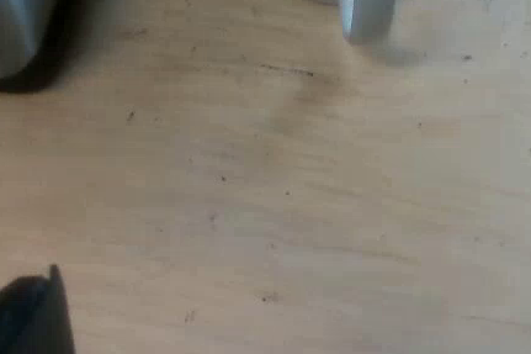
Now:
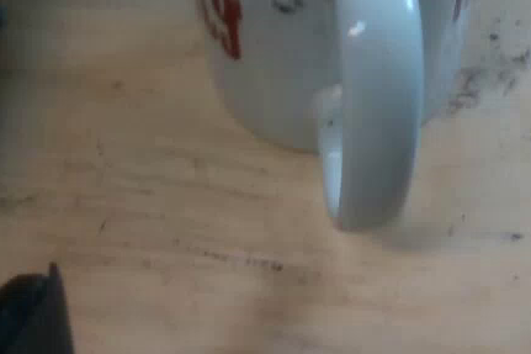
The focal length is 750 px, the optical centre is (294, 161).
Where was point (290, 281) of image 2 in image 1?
[318, 82]
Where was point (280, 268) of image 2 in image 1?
[312, 74]
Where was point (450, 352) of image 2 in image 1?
[420, 122]
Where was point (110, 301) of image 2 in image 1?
[202, 92]
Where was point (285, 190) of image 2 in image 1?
[315, 28]
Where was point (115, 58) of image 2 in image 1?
out of view
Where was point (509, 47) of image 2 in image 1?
out of view
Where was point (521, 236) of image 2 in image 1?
[471, 57]
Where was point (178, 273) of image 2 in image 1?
[245, 77]
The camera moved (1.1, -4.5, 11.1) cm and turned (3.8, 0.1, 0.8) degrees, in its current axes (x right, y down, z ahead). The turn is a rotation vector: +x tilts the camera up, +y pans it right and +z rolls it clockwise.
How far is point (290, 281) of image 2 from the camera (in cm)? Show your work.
Match in image 1: (318, 82)
Lens distortion: small
With the camera's turn undone = (318, 82) rotated by (-3.8, -0.1, -0.8) degrees = (316, 132)
Parallax in y = 132 - 281 = -149 px
Pixels from centre = 132 - 161 = -29 px
Depth = (focal length * move down - pixels from centre * move ahead) / parallax = (750 * (-4.5) - (-29) * 11.1) / (-149) = (-3375 - (-321.9)) / (-149) = -3053.1 / (-149) = 20.5 cm
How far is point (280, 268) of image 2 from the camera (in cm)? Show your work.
Match in image 1: (312, 74)
Lens distortion: small
With the camera's turn undone = (312, 74) rotated by (-3.8, -0.1, -0.8) degrees = (310, 124)
Parallax in y = 124 - 268 = -144 px
Pixels from centre = 124 - 161 = -37 px
Depth = (focal length * move down - pixels from centre * move ahead) / parallax = (750 * (-4.5) - (-37) * 11.1) / (-144) = (-3375 - (-410.7)) / (-144) = -2964.3 / (-144) = 20.6 cm
